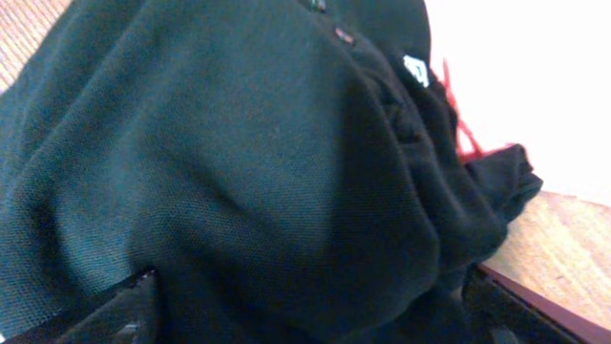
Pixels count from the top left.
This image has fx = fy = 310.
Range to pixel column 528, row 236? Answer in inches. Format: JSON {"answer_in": 8.2}
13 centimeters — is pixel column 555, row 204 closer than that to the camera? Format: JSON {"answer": false}
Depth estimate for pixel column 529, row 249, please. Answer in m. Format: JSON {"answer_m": 0.207}
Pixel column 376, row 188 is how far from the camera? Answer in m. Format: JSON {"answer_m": 0.115}
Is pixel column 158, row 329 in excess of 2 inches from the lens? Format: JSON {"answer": true}
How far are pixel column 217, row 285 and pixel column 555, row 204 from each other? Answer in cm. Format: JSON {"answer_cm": 23.5}
